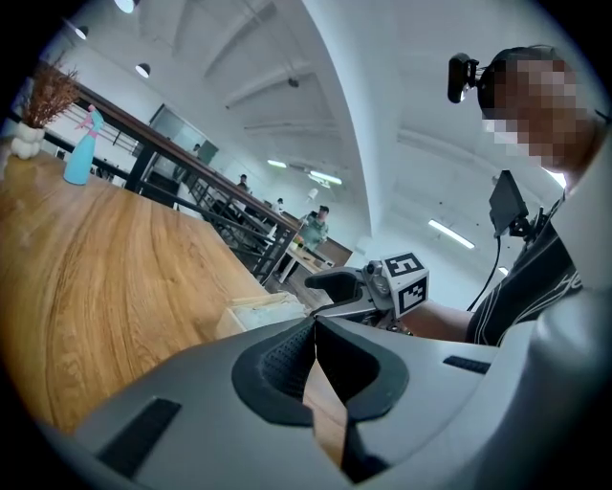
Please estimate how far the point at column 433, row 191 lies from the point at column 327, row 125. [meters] Around 3.49 metres
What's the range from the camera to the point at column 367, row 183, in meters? Around 2.54 metres
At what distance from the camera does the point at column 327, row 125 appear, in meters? Around 3.37 metres
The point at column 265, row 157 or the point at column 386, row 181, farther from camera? The point at column 265, row 157
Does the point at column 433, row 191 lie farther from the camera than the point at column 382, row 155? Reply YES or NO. YES
